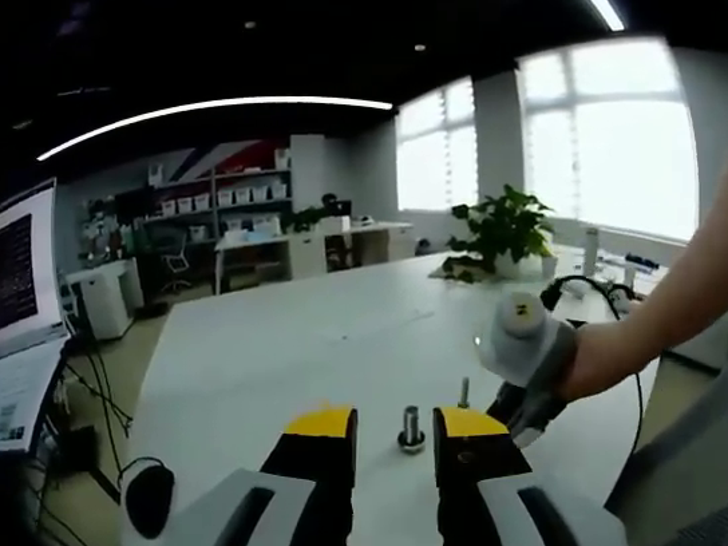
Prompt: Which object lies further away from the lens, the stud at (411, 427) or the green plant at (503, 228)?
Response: Farther: the green plant

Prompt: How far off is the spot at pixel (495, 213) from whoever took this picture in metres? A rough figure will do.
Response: Somewhere near 1.02 m.

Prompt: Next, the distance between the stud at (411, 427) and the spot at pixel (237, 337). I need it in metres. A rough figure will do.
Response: Around 0.53 m.

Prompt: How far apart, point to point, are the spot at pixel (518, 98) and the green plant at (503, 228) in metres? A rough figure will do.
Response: Estimated: 2.43 m.

